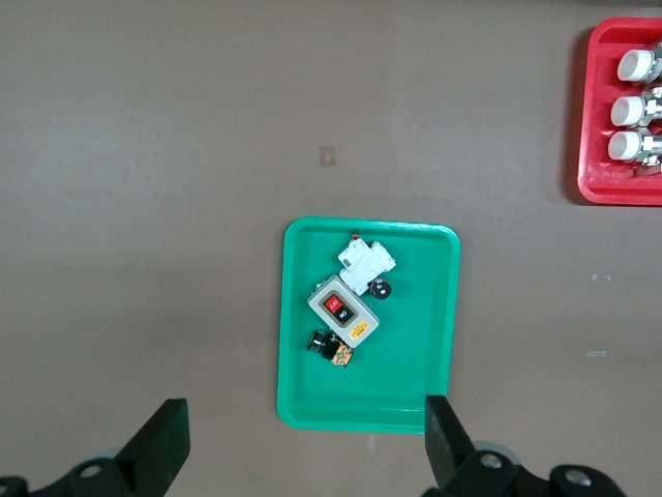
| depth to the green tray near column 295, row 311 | 61.4 cm |
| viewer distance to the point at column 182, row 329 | 63.5 cm |
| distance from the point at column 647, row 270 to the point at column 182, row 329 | 74.7 cm |
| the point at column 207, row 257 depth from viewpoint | 62.2 cm |
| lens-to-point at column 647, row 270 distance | 63.5 cm |
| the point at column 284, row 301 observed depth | 60.0 cm |
